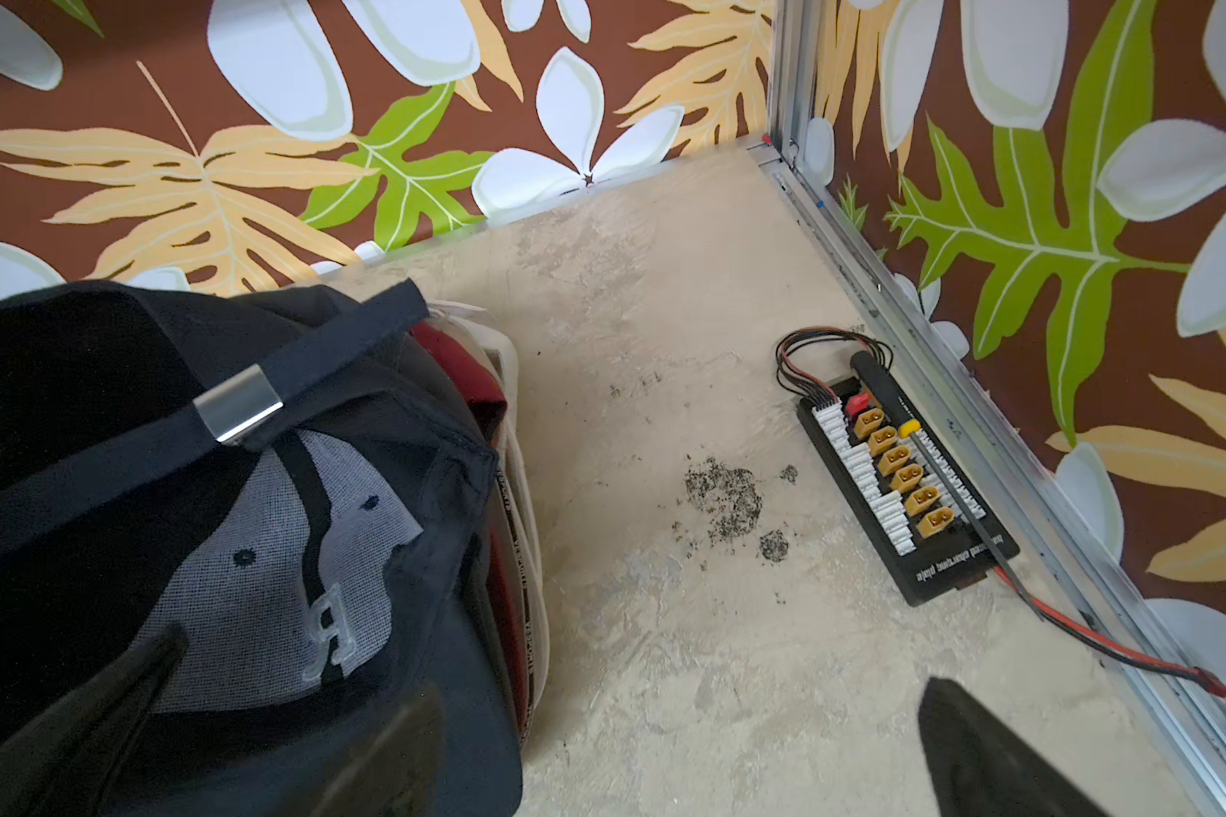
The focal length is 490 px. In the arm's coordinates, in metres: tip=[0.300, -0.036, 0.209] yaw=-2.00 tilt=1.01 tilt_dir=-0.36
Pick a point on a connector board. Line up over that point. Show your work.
Connector board: pixel (900, 483)
Going straight down, the gripper lands at: (720, 740)
Offset right in the image ≈ 0.114 m
Offset up in the image ≈ 0.127 m
Image right, in the arm's axes = (cos(yaw), sin(yaw)) = (cos(-2.00), sin(-2.00)) = (-0.416, -0.909)
Image up, in the arm's axes = (-sin(yaw), cos(yaw)) = (0.909, -0.416)
Move = offset right × image right + offset up × image up = 0.114 × (-0.416, -0.909) + 0.127 × (0.909, -0.416) = (0.068, -0.156) m
Goal = tip + move = (0.300, -0.036) + (0.068, -0.156) = (0.368, -0.192) m
Length of the move = √(0.068² + (-0.156)²) = 0.170 m
Lined up to begin with (within 0.02 m)? 0.170 ≥ 0.02, so no
